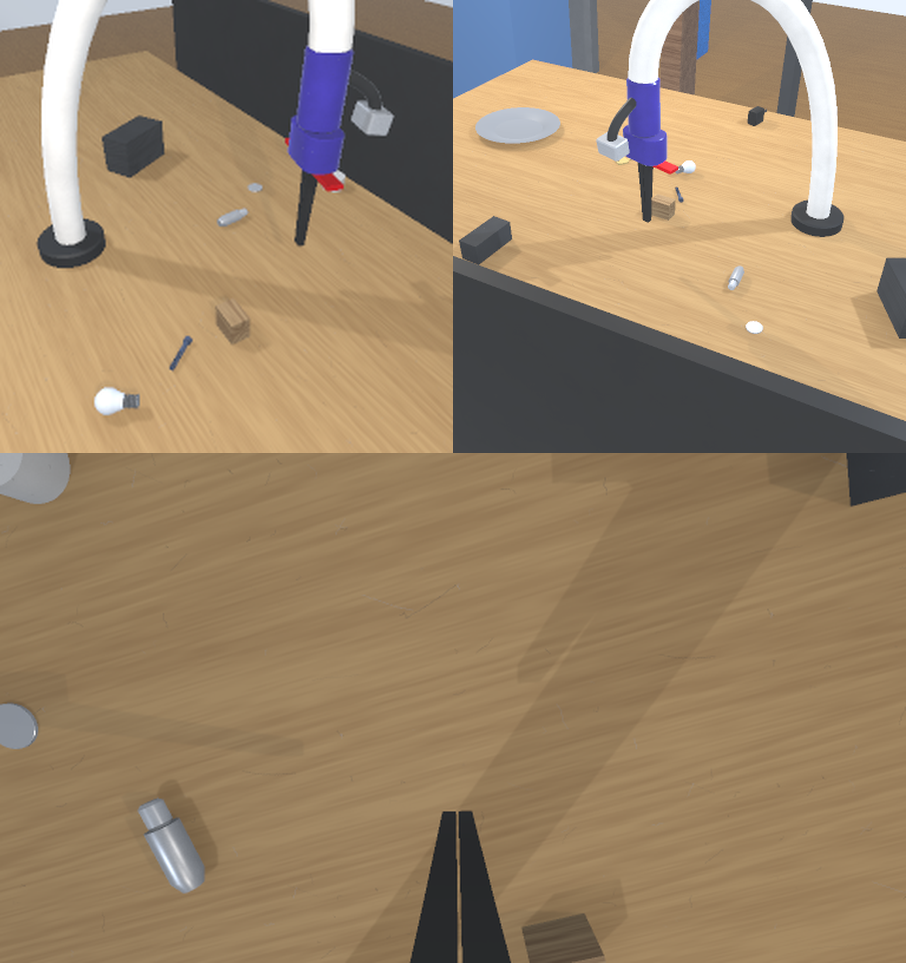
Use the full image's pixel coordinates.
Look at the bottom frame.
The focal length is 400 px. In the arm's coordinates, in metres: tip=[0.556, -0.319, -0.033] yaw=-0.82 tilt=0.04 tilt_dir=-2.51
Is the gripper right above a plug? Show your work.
Plug: pixel (172, 847)
Where the gripper would land: (456, 767)
Offset right in the image: about -0.145 m
Offset up in the image: about -0.035 m
Image right, in the arm's axes = (cos(yaw), sin(yaw)) = (cos(-0.82), sin(-0.82)) = (0.682, -0.731)
Image up, in the arm's axes = (-sin(yaw), cos(yaw)) = (0.731, 0.682)
Move = offset right * image right + offset up * image up = -0.145 * (0.682, -0.731) + (-0.035) * (0.731, 0.682) = (-0.124, 0.082) m
Goal = tip + move = (0.556, -0.319) + (-0.124, 0.082) = (0.432, -0.237) m
Distance to move = sqrt((-0.124)^2 + 0.082^2) = 0.149 m
Lined up (within 0.02 m)? 0.149 >= 0.02, so no
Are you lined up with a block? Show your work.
Block: pixel (562, 942)
Where the gripper would land: (456, 767)
Offset right in the image: about 0.053 m
Offset up in the image: about -0.090 m
Image right, in the arm's axes = (cos(yaw), sin(yaw)) = (cos(-0.82), sin(-0.82)) = (0.682, -0.731)
Image up, in the arm's axes = (-sin(yaw), cos(yaw)) = (0.731, 0.682)
Move = offset right * image right + offset up * image up = 0.053 * (0.682, -0.731) + (-0.090) * (0.731, 0.682) = (-0.030, -0.100) m
Goal = tip + move = (0.556, -0.319) + (-0.030, -0.100) = (0.526, -0.419) m
Distance to move = sqrt((-0.030)^2 + (-0.100)^2) = 0.104 m
Lined up (within 0.02 m)? 0.104 >= 0.02, so no
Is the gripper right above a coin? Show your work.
Coin: pixel (17, 727)
Where the gripper would land: (456, 767)
Offset right in the image: about -0.224 m
Offset up in the image: about 0.026 m
Image right, in the arm's axes = (cos(yaw), sin(yaw)) = (cos(-0.82), sin(-0.82)) = (0.682, -0.731)
Image up, in the arm's axes = (-sin(yaw), cos(yaw)) = (0.731, 0.682)
Move = offset right * image right + offset up * image up = -0.224 * (0.682, -0.731) + 0.026 * (0.731, 0.682) = (-0.134, 0.181) m
Goal = tip + move = (0.556, -0.319) + (-0.134, 0.181) = (0.422, -0.138) m
Distance to move = sqrt((-0.134)^2 + 0.181^2) = 0.225 m
Lined up (within 0.02 m)? 0.225 >= 0.02, so no
